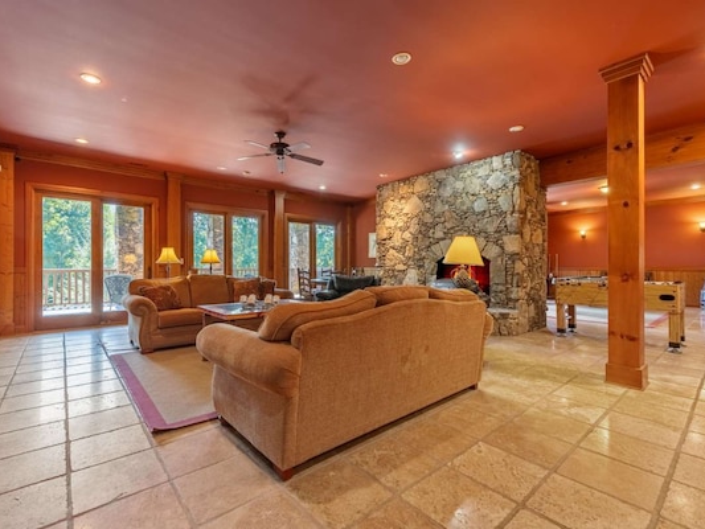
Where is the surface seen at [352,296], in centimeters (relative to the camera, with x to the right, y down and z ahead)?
(-1, 18, 198)

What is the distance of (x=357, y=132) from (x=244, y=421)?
360 centimetres

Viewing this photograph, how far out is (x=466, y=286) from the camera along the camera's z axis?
4.63 metres

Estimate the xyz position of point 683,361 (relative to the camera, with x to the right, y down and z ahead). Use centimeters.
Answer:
(331, 98, 380)

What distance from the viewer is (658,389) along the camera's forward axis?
3.00 meters

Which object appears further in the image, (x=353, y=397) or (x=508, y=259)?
(x=508, y=259)

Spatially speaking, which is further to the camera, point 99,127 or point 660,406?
point 99,127

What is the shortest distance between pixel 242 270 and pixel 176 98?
4.56m

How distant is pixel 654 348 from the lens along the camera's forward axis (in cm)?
436

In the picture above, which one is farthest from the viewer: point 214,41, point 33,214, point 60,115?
point 33,214

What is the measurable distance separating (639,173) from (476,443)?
257cm

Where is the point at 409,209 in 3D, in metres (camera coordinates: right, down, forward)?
(1.05, -1.04, 6.85)

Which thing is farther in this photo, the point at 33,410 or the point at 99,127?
the point at 99,127

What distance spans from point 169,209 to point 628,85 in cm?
643

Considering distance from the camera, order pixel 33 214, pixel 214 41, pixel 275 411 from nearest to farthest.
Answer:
pixel 275 411
pixel 214 41
pixel 33 214

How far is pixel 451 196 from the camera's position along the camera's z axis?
6.13m

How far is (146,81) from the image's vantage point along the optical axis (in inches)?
122

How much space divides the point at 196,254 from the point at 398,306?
231 inches

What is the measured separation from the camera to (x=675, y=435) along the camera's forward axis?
222cm

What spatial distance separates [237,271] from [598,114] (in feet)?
21.1

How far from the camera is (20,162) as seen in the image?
198 inches

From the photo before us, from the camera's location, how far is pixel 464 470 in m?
1.82

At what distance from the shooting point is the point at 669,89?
11.5 feet
